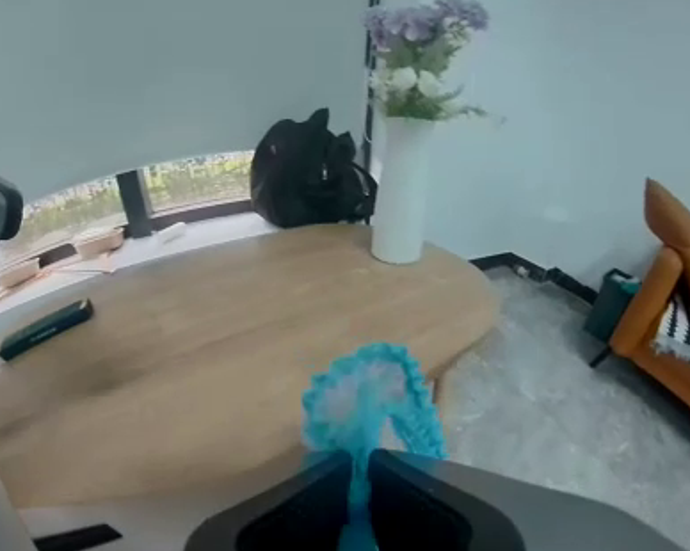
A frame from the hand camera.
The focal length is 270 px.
Q1. Please verify whether the lens is less than 0.29 m from the spot at pixel (264,269). Return a boolean.
A1. false

Q2. Give the depth of the spot at pixel (486,135) relative to the camera. (in meters) A rough figure will do.
A2. about 1.08 m

Q3. Tell me the depth offset from the spot at pixel (408,199) to the spot at pixel (235,173). (in meters) A rough figure will do.
A3. about 0.64 m

Q4. Is the spot at pixel (431,191) further away from the camera than the spot at pixel (521,445)? Return a boolean.
A4. true

Q5. Give the depth of the spot at pixel (256,320) relative to the camera. (in meters) A rough figure will do.
A5. about 0.33 m

Q6. how far away is the spot at pixel (235,173) from the spot at pixel (256,320)
(in meters) A rough figure will do.
A6. about 0.96 m

Q7. Can you estimate how far the spot at pixel (264,269) is from the spot at pixel (521,445) (meters)? A rough figure will do.
A7. about 0.80 m

Q8. Q: distance between the spot at pixel (408,199) and the spot at pixel (486,135) (meters)? A rough figure will do.
A8. about 0.98 m

